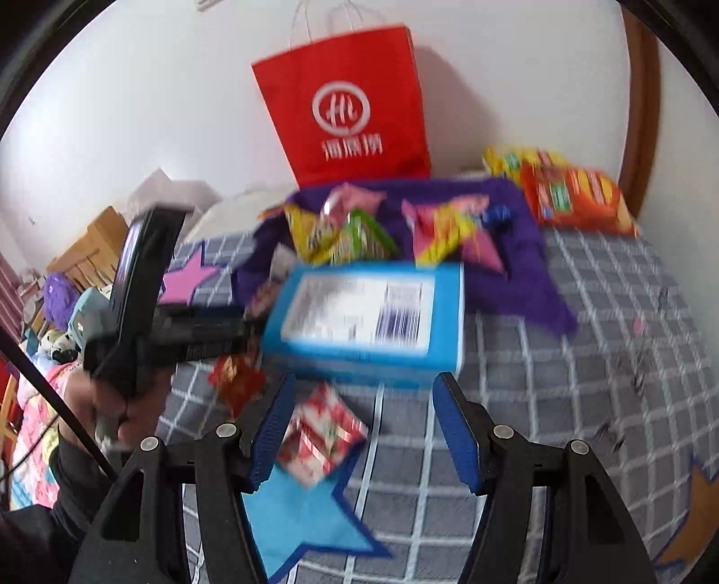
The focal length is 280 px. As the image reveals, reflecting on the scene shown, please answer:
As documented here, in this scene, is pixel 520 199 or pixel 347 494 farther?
pixel 520 199

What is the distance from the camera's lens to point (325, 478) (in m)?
0.182

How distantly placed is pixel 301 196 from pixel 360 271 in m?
0.249

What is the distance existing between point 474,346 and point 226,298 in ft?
1.012

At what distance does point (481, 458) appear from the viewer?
6.5 cm

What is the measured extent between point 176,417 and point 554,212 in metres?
0.520

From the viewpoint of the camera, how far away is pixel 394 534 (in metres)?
0.144

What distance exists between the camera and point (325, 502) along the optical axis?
0.169 meters

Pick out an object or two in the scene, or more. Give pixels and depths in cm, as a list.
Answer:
- blue box (369, 319): 20.4 cm
- orange-red packet (580, 202): 27.1 cm
- red-white packet (319, 431): 19.7 cm

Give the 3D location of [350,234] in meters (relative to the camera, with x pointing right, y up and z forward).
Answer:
(-0.016, 0.076, 0.289)

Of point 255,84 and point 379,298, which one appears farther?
point 255,84

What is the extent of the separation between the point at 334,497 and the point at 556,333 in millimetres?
241

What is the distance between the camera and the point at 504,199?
0.311 metres

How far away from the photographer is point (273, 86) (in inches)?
11.63

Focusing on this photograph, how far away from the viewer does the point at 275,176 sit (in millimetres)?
547

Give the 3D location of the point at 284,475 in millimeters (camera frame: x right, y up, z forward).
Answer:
(-66, -139, 188)

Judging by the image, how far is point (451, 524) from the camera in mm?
141
